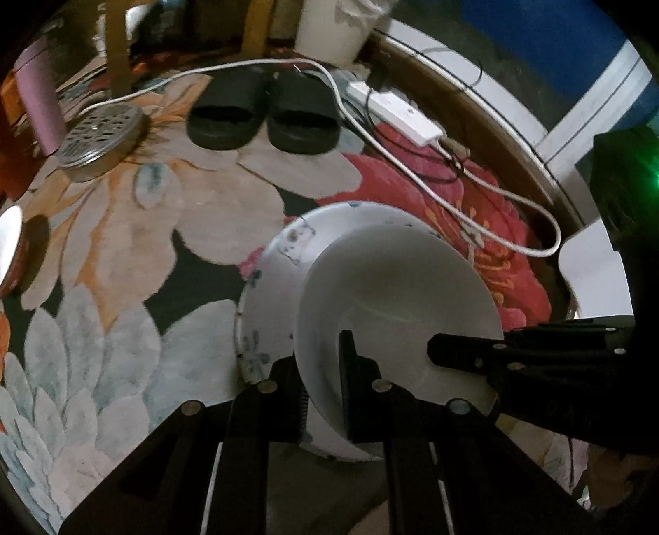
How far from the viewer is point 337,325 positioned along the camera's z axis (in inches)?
5.06

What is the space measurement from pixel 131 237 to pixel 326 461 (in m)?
0.260

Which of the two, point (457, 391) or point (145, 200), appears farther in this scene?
point (145, 200)

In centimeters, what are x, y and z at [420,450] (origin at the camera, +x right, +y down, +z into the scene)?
(2.4, 4.5, 5.0)

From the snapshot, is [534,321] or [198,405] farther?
[534,321]

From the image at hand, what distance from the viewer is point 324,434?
0.405 feet

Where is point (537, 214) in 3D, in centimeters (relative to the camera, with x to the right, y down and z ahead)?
(44.1, -12.6, 39.0)

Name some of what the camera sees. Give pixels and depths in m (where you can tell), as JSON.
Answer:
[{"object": "plain white plate", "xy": [396, 288], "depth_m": 0.140}, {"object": "round perforated metal lid", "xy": [99, 135]}, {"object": "floral rug", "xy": [124, 255], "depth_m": 0.176}, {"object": "pink bottle", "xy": [40, 102]}, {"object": "white power strip", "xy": [396, 111], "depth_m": 0.355}]

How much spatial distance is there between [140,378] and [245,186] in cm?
20.6

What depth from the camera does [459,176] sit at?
0.367 meters

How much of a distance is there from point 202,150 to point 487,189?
0.468 m

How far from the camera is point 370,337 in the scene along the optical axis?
13.6 centimetres

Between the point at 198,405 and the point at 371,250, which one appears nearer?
the point at 198,405

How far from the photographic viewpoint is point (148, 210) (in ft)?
0.654

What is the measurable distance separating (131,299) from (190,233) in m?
0.081

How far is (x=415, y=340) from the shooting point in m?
0.138

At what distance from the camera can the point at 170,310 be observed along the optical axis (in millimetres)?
174

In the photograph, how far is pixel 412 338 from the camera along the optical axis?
0.139 meters
